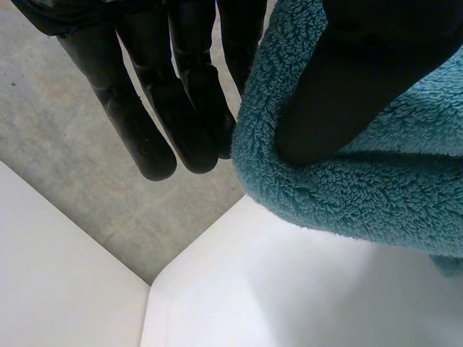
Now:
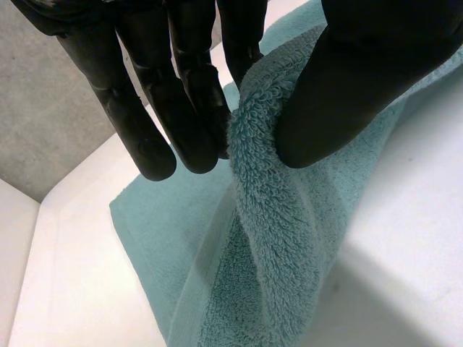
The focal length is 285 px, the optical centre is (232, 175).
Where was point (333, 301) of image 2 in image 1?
out of view
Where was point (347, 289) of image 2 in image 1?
out of view
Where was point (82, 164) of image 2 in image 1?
[189, 248]
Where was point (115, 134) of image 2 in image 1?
[220, 217]
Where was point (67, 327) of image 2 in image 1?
out of view
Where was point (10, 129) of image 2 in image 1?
[132, 215]
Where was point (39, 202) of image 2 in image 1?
[149, 285]
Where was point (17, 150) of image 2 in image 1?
[135, 234]
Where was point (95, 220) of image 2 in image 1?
[206, 331]
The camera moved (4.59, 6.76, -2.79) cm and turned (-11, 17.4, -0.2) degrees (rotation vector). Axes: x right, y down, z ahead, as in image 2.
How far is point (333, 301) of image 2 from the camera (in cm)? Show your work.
In image 1: out of view, so can't triangulate
Estimated depth ≈ 15.9 cm
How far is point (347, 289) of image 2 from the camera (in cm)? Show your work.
In image 1: out of view, so can't triangulate
Estimated depth ≈ 15.9 cm
